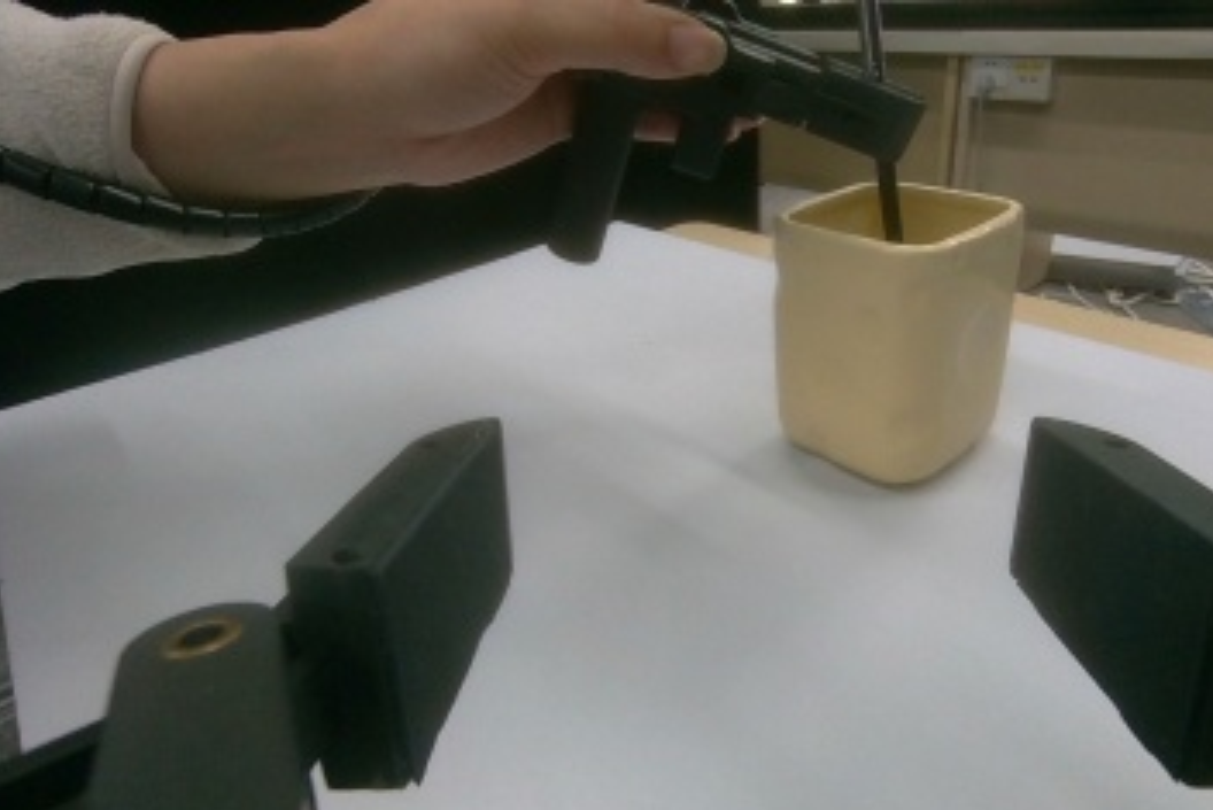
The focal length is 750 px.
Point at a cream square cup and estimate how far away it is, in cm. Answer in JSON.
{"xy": [890, 305], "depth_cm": 28.0}
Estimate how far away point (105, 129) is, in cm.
25.2
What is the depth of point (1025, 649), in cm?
24.6
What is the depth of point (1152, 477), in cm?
8.1
